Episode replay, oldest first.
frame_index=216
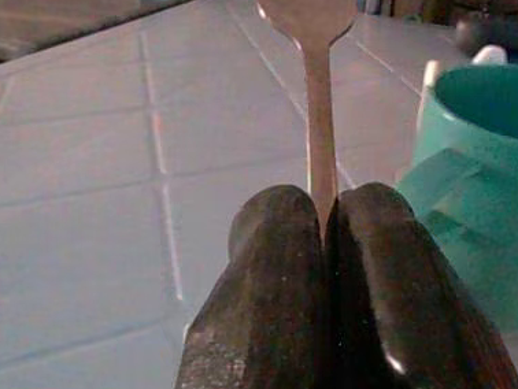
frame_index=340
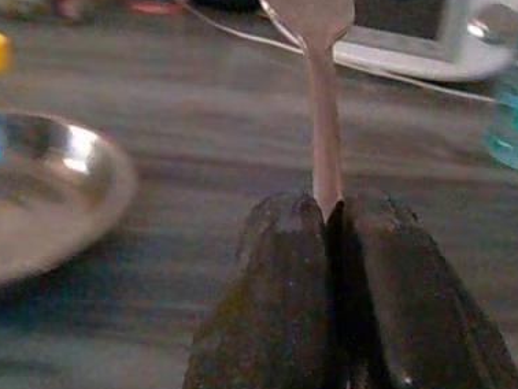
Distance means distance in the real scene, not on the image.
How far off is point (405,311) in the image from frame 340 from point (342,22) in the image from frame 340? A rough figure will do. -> approx. 94 mm
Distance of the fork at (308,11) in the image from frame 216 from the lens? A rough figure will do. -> approx. 128 mm
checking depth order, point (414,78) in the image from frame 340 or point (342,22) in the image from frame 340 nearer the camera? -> point (342,22) in the image from frame 340
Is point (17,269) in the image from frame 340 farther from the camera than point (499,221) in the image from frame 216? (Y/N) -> Y
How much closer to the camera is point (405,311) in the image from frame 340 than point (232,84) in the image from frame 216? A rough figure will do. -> 374 mm
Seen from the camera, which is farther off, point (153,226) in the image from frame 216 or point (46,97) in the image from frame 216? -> point (46,97) in the image from frame 216
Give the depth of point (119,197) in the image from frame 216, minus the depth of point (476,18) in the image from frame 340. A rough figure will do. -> -196 mm
